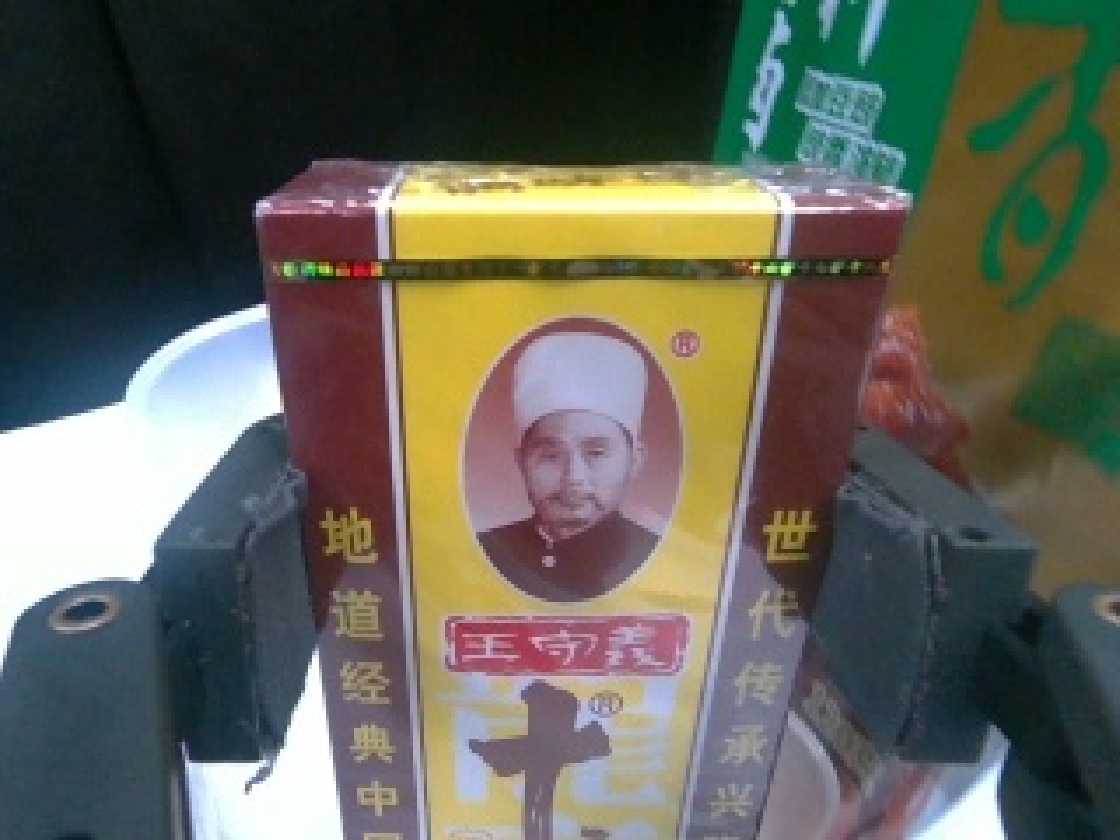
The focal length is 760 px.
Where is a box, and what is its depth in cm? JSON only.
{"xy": [572, 337], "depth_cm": 6.9}
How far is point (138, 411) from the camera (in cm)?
14.8
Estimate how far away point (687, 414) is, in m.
0.07
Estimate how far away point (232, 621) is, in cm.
6.7
